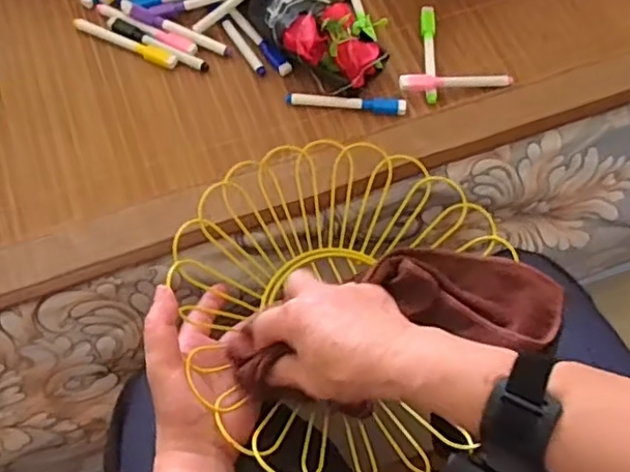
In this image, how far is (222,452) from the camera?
441 millimetres

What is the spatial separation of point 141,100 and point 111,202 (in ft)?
0.366

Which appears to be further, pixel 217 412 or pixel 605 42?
pixel 605 42

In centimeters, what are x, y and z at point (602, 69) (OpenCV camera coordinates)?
(29.7, -17.2, 65.7)

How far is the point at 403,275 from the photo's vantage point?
0.545 metres

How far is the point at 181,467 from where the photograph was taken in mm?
421

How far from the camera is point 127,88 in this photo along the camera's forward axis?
609mm

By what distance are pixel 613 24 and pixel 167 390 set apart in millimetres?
589

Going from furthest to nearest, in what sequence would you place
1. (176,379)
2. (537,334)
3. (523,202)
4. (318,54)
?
(523,202), (318,54), (537,334), (176,379)

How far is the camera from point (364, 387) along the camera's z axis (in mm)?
387

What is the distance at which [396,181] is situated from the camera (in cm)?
57.8

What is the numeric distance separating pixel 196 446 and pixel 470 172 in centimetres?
35.4

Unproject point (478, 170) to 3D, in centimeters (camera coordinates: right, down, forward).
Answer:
(15.6, -6.3, 60.8)

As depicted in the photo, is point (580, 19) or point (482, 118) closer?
point (482, 118)

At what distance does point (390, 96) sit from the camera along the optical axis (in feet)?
2.024

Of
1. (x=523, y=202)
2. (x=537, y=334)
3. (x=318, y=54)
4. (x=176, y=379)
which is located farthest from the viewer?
(x=523, y=202)

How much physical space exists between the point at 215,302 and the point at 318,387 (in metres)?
0.157

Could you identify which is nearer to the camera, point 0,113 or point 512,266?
point 512,266

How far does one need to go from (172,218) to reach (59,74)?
0.196 m

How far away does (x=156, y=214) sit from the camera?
557 mm

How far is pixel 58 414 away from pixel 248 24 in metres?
0.418

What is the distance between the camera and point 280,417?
1.555 feet

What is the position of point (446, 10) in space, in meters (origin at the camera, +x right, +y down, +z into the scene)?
(0.136, -0.233, 0.658)
